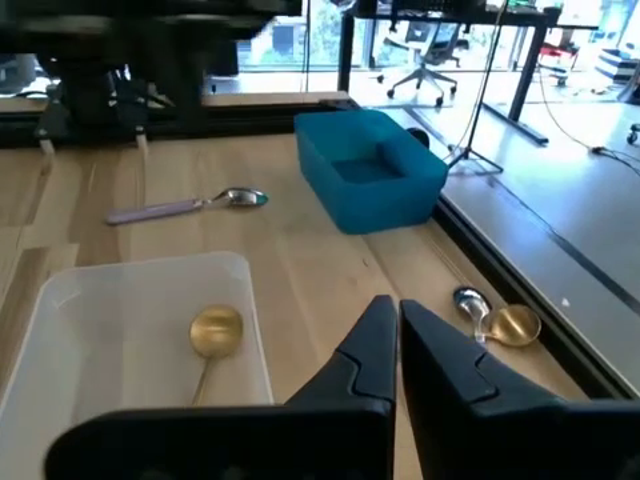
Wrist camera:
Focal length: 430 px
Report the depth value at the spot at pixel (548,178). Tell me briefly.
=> Its depth is about 249.0 centimetres.
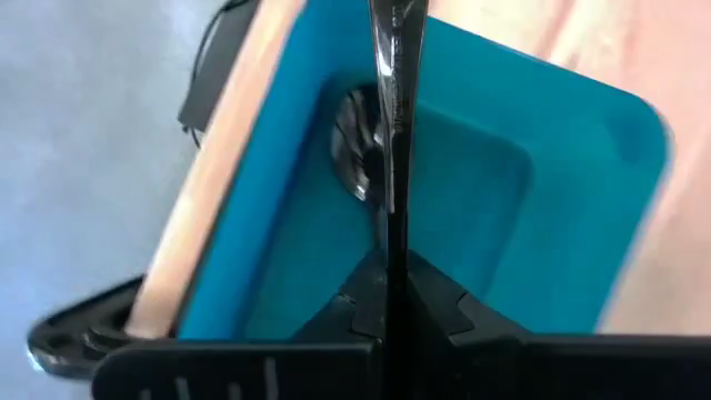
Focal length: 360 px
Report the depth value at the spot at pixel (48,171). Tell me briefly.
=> Its depth is about 73.4 centimetres.
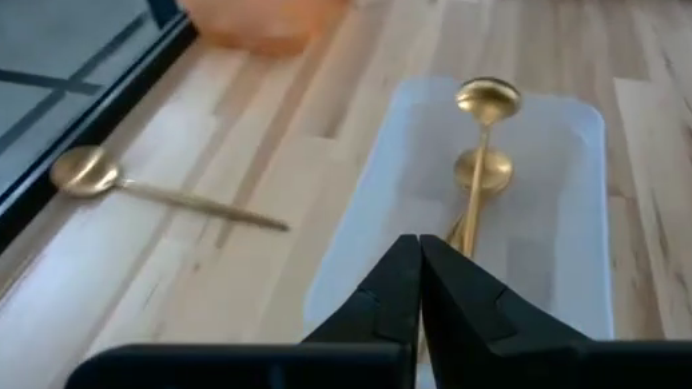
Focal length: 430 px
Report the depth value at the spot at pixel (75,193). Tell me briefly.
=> Its depth is about 32.6 centimetres.
